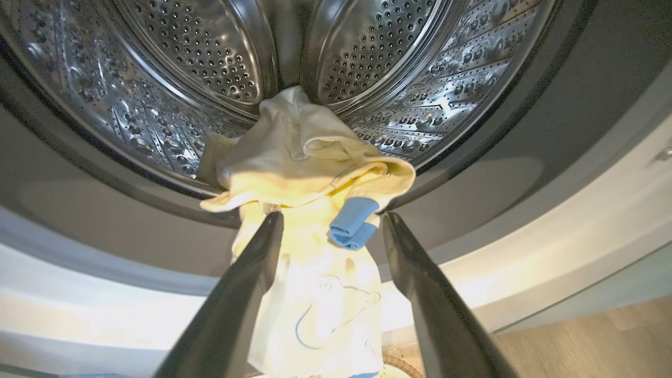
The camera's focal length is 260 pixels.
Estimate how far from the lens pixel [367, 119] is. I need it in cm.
43.3 cm

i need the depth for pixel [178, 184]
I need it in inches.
8.1 in

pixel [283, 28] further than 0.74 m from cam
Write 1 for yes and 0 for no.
0

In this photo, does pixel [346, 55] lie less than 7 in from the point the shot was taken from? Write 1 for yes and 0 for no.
0

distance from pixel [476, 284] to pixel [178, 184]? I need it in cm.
26.5 cm

